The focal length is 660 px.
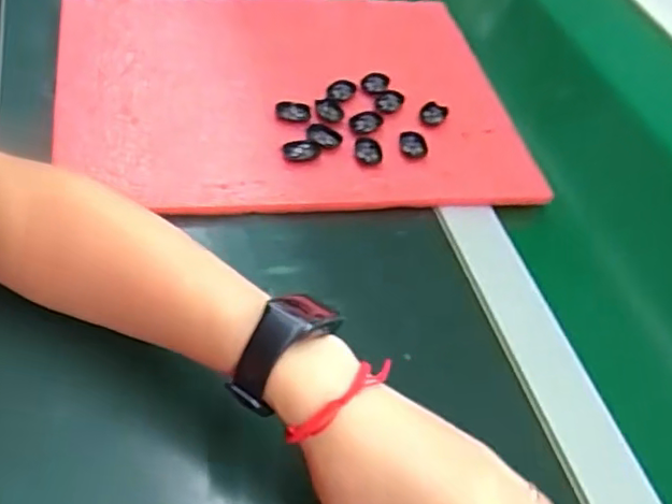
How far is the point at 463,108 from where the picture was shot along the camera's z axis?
53.5cm

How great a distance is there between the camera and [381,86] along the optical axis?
0.54 m

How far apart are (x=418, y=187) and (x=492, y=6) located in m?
0.67

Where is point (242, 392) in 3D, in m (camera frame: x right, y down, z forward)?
(-0.041, 0.062, 0.286)

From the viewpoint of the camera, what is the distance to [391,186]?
47.3 cm

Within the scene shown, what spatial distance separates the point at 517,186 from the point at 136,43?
31.7 centimetres

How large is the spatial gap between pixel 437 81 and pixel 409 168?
0.297ft

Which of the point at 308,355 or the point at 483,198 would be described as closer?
the point at 308,355

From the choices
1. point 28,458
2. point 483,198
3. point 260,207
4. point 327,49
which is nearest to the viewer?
point 28,458

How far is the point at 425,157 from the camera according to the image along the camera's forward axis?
49.9 centimetres

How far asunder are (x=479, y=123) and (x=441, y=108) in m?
0.03

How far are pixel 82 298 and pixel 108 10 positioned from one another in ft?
1.08

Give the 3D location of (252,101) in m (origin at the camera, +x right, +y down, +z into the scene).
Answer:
(-0.064, -0.113, 0.494)

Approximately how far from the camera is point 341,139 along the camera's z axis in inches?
19.29

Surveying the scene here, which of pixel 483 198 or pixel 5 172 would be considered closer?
pixel 5 172

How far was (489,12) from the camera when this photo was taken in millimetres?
1049

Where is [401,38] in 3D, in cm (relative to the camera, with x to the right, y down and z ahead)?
(5.2, -17.7, 56.8)

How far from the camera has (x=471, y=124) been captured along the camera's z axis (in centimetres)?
53.3

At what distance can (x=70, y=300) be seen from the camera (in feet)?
1.08

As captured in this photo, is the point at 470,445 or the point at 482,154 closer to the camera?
the point at 470,445

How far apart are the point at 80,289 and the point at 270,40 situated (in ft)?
1.00

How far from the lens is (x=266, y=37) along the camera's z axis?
554 mm

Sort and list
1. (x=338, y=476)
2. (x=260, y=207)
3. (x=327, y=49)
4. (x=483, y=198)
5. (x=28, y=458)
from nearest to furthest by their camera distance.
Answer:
(x=338, y=476) → (x=28, y=458) → (x=260, y=207) → (x=483, y=198) → (x=327, y=49)
